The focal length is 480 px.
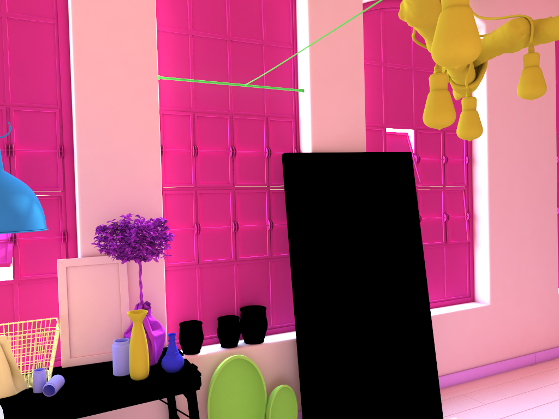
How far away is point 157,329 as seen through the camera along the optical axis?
3.05 metres

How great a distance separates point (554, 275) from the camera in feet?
17.6

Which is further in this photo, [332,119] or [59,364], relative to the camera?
[332,119]

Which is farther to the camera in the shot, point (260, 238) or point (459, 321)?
point (459, 321)

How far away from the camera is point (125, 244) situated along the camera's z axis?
2.93 meters

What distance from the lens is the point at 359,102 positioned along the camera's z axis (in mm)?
4147

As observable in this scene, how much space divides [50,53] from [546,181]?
4.94m

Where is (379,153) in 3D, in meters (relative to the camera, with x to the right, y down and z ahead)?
(0.83, -0.52, 4.05)

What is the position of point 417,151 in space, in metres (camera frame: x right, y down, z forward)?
(1.35, -0.62, 4.72)

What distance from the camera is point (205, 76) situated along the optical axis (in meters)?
3.76

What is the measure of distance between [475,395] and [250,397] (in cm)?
217

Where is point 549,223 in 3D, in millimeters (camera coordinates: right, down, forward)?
(2958, 97, 5304)

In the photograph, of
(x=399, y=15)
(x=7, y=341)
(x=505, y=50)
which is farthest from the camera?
(x=7, y=341)

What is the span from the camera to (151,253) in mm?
3024

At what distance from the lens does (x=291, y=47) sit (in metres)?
4.09

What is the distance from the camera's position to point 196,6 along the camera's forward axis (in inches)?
147

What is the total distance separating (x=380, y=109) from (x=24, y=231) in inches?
130

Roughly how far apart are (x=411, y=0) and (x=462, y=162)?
13.0ft

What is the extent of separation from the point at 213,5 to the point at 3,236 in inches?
90.1

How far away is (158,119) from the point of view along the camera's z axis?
338 cm

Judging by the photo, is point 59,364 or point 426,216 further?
point 426,216

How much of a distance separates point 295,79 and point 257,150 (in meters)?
0.71

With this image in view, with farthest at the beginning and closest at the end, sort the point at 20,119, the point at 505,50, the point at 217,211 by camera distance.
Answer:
1. the point at 217,211
2. the point at 20,119
3. the point at 505,50
